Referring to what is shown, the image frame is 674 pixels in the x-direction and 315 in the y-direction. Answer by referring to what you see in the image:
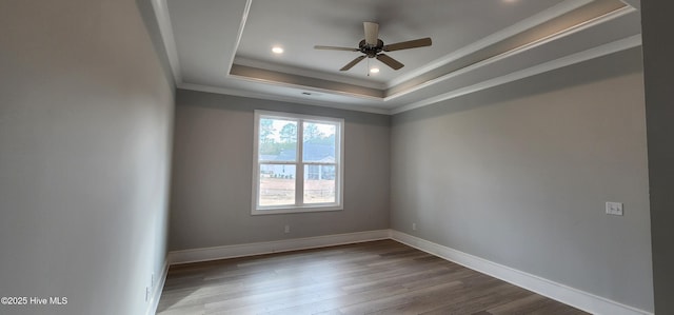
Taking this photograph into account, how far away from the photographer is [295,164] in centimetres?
489

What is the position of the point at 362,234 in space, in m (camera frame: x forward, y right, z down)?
(5.33, 0.49, 1.47)

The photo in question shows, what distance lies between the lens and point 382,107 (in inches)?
215

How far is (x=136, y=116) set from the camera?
1767 mm

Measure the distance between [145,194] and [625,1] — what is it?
152 inches

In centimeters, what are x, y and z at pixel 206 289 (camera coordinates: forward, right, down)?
(315, -147, 149)

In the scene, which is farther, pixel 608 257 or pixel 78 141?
pixel 608 257

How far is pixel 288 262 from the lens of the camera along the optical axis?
4059mm

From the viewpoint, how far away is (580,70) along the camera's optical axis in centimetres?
286

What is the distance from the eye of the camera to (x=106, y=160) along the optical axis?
1309mm

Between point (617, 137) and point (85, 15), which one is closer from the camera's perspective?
point (85, 15)

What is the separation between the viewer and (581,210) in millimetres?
2846

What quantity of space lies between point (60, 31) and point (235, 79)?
3.06m

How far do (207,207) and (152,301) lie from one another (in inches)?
67.2

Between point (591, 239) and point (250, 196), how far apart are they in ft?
14.0

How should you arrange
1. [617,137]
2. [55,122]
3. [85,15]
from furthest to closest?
[617,137] → [85,15] → [55,122]

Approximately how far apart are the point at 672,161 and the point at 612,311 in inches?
107

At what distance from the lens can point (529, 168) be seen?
10.9 ft

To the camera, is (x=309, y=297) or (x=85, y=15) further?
(x=309, y=297)

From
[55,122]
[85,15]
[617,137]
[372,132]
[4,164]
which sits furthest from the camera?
[372,132]

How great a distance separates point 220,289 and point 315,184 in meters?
2.35

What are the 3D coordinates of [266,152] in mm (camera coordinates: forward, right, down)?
(4672, -1175, -88)

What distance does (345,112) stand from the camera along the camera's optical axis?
5.27 metres
